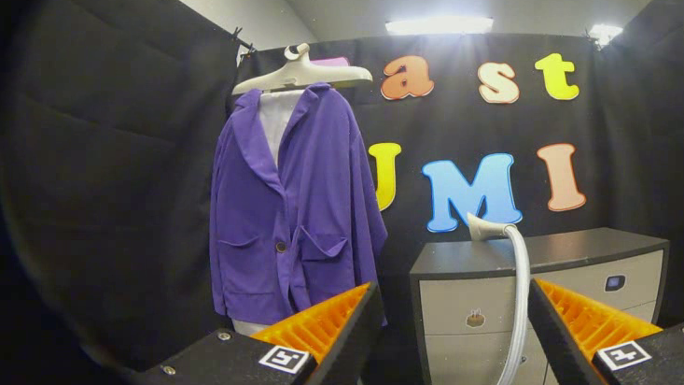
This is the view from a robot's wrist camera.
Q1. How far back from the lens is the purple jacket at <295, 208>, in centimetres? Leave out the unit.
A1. 61.0

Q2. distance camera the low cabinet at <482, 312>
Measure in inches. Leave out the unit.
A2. 18.7

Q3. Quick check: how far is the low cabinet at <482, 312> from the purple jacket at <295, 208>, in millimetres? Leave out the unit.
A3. 416

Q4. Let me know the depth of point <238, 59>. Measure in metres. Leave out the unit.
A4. 1.497

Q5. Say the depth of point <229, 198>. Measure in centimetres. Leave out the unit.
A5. 67.4

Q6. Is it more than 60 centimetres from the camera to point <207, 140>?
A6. Yep.

